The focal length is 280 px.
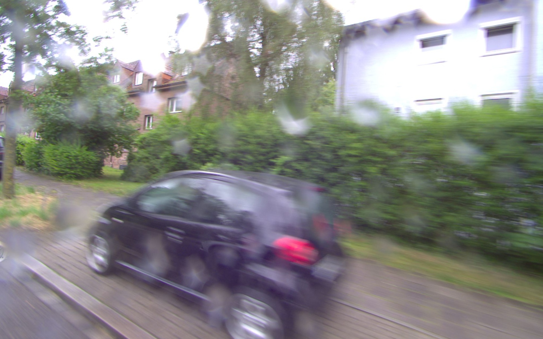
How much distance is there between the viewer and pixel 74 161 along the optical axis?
11653mm

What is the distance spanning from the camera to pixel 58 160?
38.5 feet

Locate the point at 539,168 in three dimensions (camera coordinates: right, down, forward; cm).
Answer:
(443, -14, 463)

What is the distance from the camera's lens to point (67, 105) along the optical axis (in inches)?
458

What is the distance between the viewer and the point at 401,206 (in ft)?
21.0

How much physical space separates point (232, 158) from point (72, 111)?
854 centimetres

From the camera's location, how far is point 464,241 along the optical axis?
6074mm

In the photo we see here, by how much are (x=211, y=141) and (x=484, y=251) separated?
7.80m

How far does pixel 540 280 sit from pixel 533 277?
1.06 feet

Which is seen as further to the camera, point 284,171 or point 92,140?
point 92,140

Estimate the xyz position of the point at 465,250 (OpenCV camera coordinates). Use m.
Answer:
(4.20, 1.54, 6.08)

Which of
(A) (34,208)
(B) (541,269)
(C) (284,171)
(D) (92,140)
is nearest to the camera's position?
(B) (541,269)

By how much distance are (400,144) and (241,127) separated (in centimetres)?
438

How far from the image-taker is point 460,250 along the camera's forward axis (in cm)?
607

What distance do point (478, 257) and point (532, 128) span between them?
265 cm

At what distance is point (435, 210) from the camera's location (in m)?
6.34

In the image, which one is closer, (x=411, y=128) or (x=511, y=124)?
(x=511, y=124)

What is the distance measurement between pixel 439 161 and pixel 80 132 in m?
14.3

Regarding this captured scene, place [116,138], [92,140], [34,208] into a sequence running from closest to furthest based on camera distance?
[34,208] < [92,140] < [116,138]

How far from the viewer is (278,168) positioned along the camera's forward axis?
7.89m

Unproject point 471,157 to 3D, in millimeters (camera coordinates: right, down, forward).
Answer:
(3632, -348, 5095)

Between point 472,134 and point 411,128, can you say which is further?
point 411,128

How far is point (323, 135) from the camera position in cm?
709
